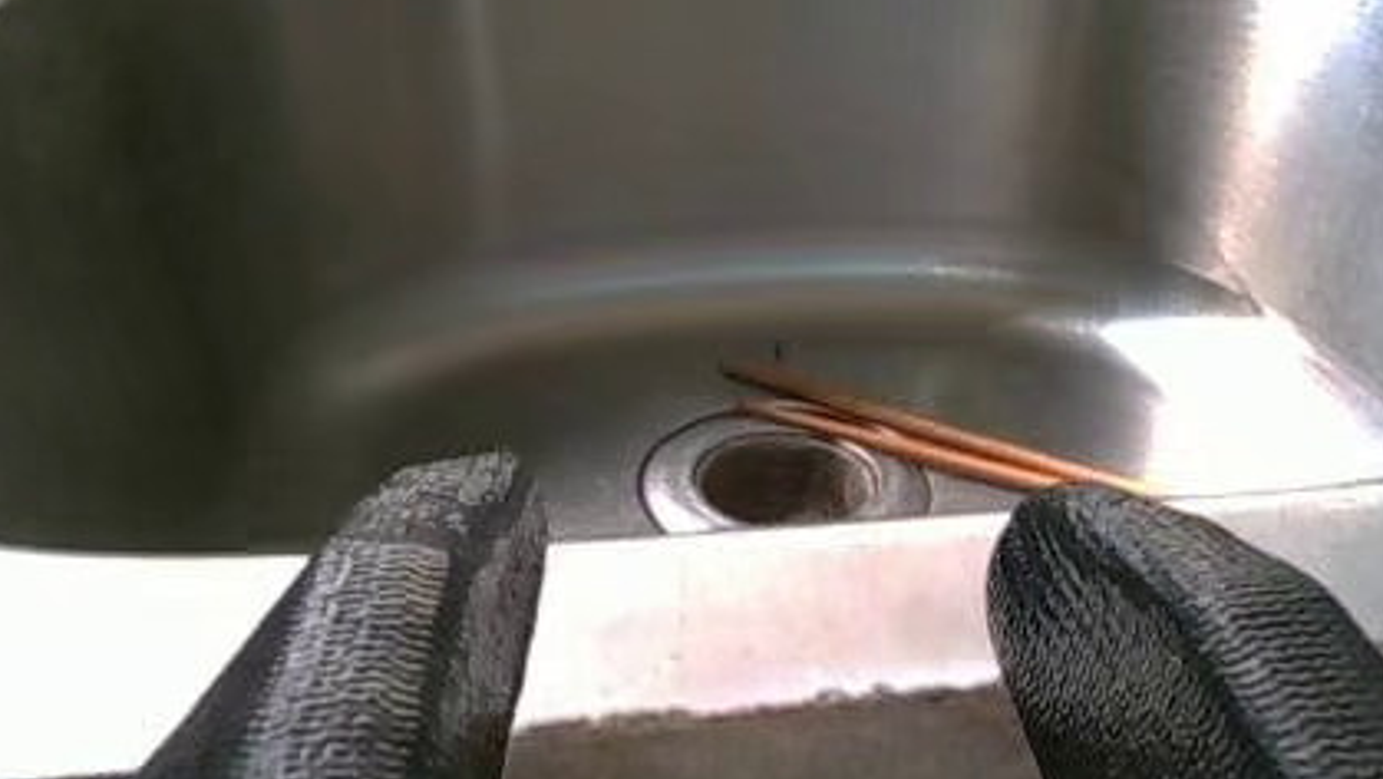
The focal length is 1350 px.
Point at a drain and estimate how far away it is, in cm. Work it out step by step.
Position in the image: (731, 470)
Edge pixels: (640, 479), (900, 461)
Size in pixels = sqrt((900 - 640)^2 + (479 - 461)^2) = 261 px
Actual size: about 9.7 cm
Depth = focal length * actual size / size in pixels = 1350 * 9.7 / 261 = 50.2 cm
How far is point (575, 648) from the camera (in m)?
0.106
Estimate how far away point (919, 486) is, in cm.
48.9
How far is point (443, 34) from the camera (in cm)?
50.1
